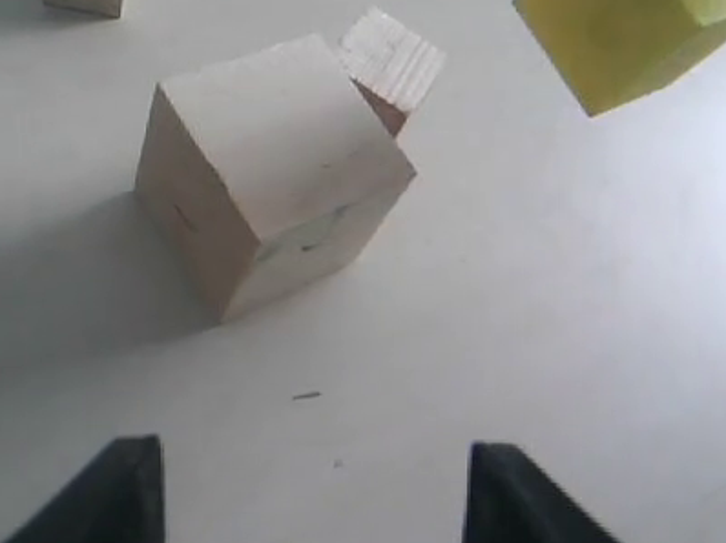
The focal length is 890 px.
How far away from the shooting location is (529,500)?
0.328ft

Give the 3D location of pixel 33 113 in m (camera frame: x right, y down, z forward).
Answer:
(-0.154, -0.074, 0.413)

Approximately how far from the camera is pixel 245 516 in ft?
1.178

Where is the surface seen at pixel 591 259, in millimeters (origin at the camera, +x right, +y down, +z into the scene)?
(121, -6, 484)

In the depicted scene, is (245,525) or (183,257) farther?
(183,257)

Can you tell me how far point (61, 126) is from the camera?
1.360 feet

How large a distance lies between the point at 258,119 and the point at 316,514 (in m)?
0.163

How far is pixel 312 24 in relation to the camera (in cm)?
49.8

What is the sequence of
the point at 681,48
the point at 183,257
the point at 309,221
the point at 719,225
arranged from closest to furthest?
the point at 681,48 < the point at 309,221 < the point at 183,257 < the point at 719,225

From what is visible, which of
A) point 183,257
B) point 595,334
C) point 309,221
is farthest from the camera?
point 595,334

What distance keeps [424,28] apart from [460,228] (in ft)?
0.443

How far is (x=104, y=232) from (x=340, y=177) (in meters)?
0.117

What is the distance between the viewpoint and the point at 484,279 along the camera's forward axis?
0.454 meters

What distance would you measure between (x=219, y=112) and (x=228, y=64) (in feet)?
0.083

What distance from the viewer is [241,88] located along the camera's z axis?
0.358 m

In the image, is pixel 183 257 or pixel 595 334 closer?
pixel 183 257

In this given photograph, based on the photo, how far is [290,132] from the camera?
35.7cm

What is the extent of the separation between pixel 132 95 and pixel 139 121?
0.015 meters

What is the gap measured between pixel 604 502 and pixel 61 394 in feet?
0.805

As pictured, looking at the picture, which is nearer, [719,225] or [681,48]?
[681,48]

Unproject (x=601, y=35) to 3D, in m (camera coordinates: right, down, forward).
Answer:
(0.082, -0.082, 0.316)

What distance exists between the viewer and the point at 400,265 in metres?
0.441

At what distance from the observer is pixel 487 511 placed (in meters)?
0.108
